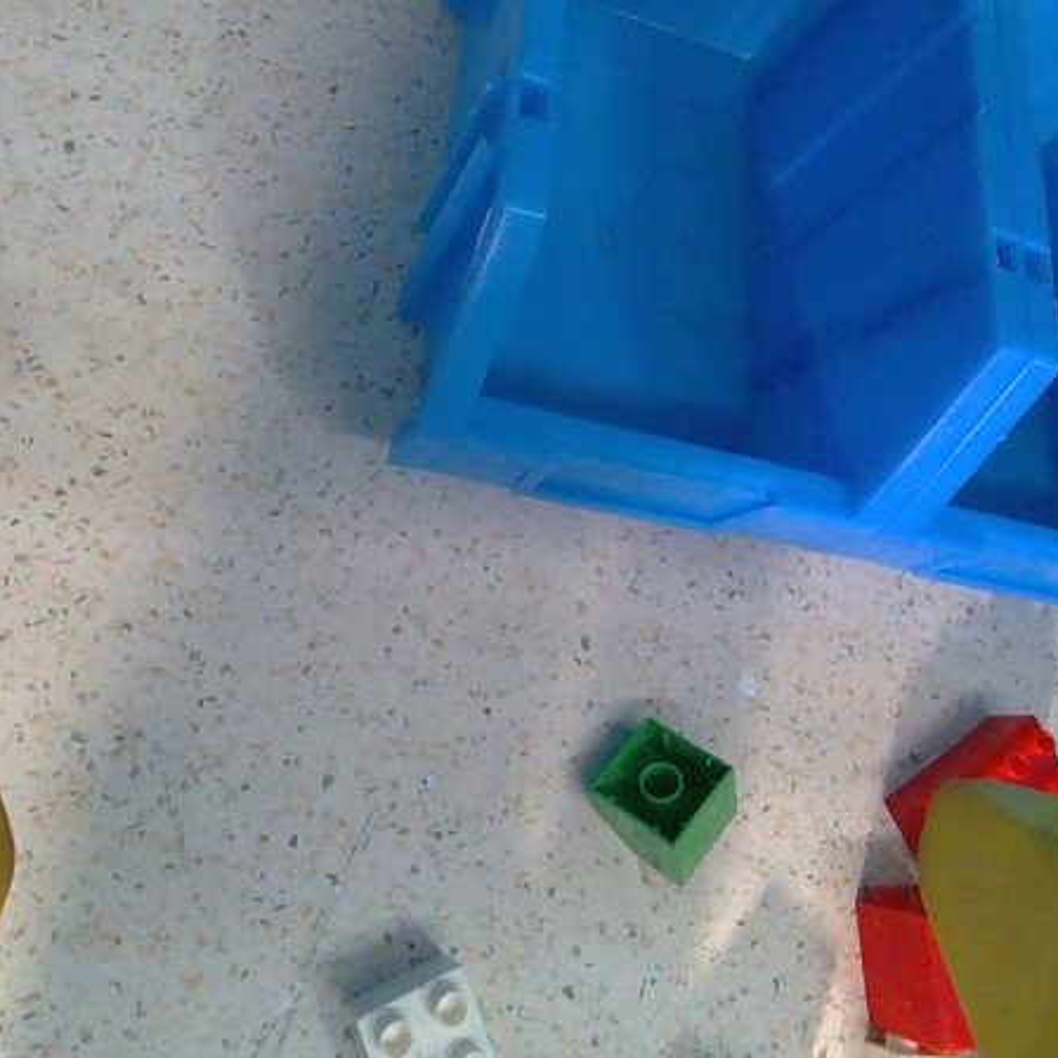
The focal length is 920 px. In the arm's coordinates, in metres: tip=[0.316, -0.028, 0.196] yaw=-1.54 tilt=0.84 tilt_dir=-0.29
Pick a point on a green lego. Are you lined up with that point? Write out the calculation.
Green lego: at (664, 794)
Where the gripper would land if lowered straight down: (247, 801)
Error right in the image ≈ 0.125 m
Error up in the image ≈ 0.002 m
Image right, in the arm's axes = (cos(yaw), sin(yaw)) = (cos(-1.54), sin(-1.54)) = (0.031, -1.000)
Image up, in the arm's axes = (-sin(yaw), cos(yaw)) = (1.000, 0.031)
Move = error right × image right + error up × image up = 0.125 × (0.031, -1.000) + 0.002 × (1.000, 0.031) = (0.006, -0.125) m
Target = tip + move = (0.316, -0.028) + (0.006, -0.125) = (0.322, -0.153) m
Distance to move = √(0.006² + (-0.125)²) = 0.125 m
Lined up (within 0.02 m)? 0.125 ≥ 0.02, so no
